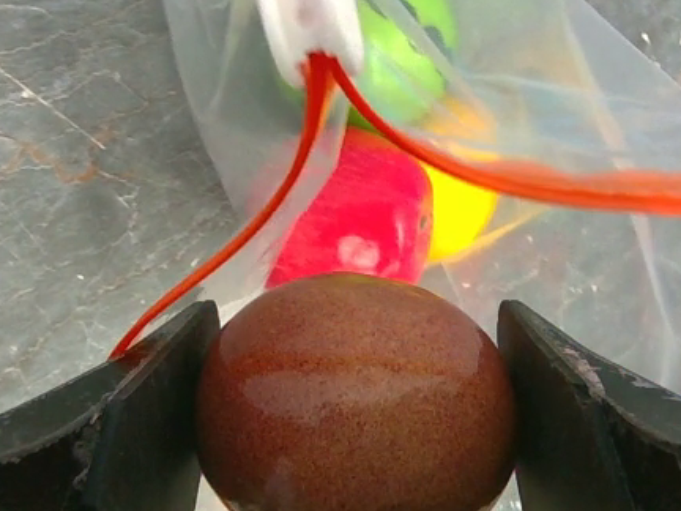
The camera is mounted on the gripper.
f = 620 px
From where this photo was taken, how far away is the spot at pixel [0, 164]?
I'd say 25.2 centimeters.
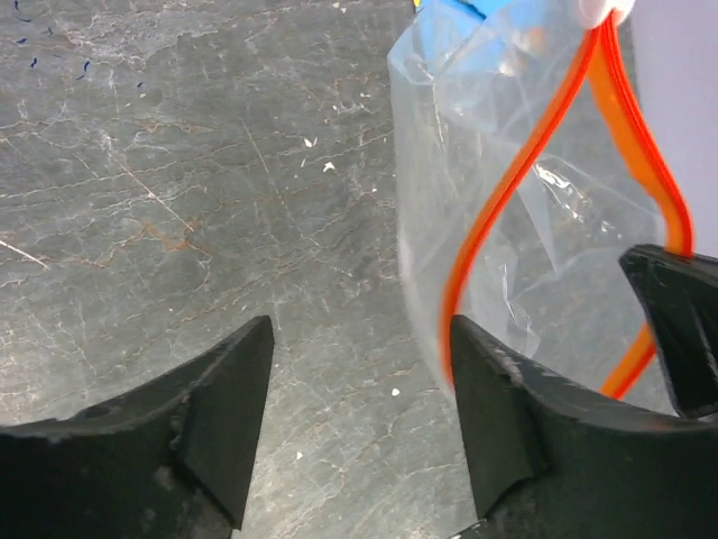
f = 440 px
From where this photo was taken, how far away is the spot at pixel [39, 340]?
I'd say 26.2 centimeters.
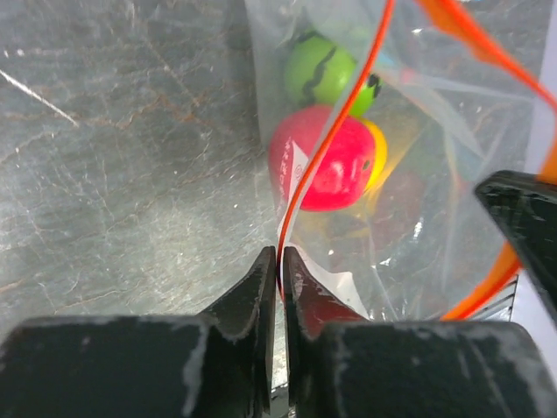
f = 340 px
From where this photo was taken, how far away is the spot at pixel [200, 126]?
I'd say 28.1 centimeters.
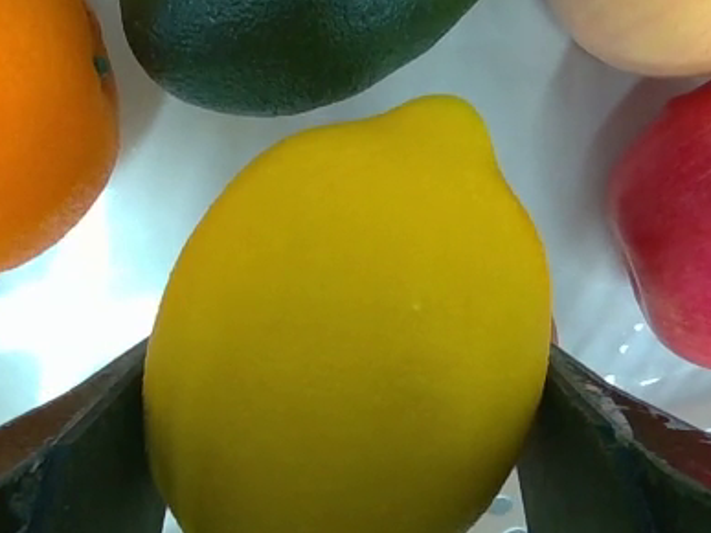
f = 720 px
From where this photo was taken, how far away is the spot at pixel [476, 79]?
I'd say 20.3 centimeters.
